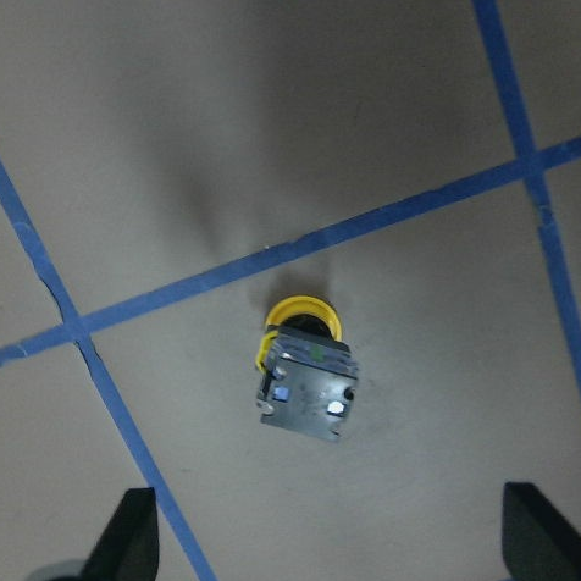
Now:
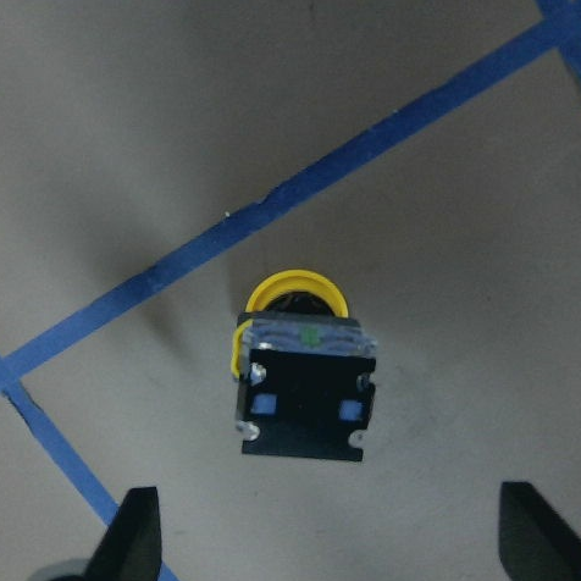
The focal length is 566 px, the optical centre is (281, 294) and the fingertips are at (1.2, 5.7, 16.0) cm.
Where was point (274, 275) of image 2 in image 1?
[293, 297]
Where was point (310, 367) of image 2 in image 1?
[314, 375]
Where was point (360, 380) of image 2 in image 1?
[345, 390]
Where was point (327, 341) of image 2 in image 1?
[328, 359]
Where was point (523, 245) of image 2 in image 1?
[476, 311]
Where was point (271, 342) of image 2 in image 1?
[291, 353]
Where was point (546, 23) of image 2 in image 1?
[517, 162]
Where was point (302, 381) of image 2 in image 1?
[307, 383]
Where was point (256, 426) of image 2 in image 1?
[272, 406]
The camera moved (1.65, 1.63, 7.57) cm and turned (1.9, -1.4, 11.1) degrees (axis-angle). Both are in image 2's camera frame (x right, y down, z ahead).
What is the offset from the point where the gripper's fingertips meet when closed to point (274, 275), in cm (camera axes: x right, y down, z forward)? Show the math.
Match in image 1: (293, 297)
Lens distortion: small
Without the rotation = (293, 297) rotated by (-1.9, 1.4, -11.1) degrees = (309, 312)
Shift in y = 312 − 275 = 37 px
Pixels from centre = 312 − 294 = 18 px
Depth = (focal length × move down − pixels from centre × move ahead) / shift = (566 × 1.63 − 18 × 7.57) / 37 = (922.58 − 136.26) / 37 = 786.32 / 37 = 21.3 cm
Right of the camera = (x − centre x) × depth / focal length = (274 − 281) × 21.3 / 566 = -0.3 cm
Down from the camera = (y − centre y) × depth / focal length = (275 − 294) × 21.3 / 566 = -0.7 cm
Offset = (right, down, depth) − fingertips = (-0.3, -0.7, 21.3) − (1.2, 5.7, 16.0) = (-1.5, -6.4, 5.3) cm
Would closing now pinch that exact spot? no
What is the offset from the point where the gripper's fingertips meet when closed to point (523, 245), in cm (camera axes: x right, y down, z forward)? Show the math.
Match in image 1: (476, 311)
Lens distortion: small
Without the rotation = (476, 311) rotated by (-1.9, 1.4, -11.1) degrees = (493, 290)
Shift in y = 290 − 245 = 45 px
Pixels from centre = 290 − 294 = -4 px
Depth = (focal length × move down − pixels from centre × move ahead) / shift = (566 × 1.63 − (-4) × 7.57) / 45 = (922.58 − (-30.28)) / 45 = 952.86 / 45 = 21.2 cm
Right of the camera = (x − centre x) × depth / focal length = (523 − 281) × 21.2 / 566 = 9.1 cm
Down from the camera = (y − centre y) × depth / focal length = (245 − 294) × 21.2 / 566 = -1.8 cm
Offset = (right, down, depth) − fingertips = (9.1, -1.8, 21.2) − (1.2, 5.7, 16.0) = (7.9, -7.5, 5.2) cm
Would closing now pinch that exact spot? no
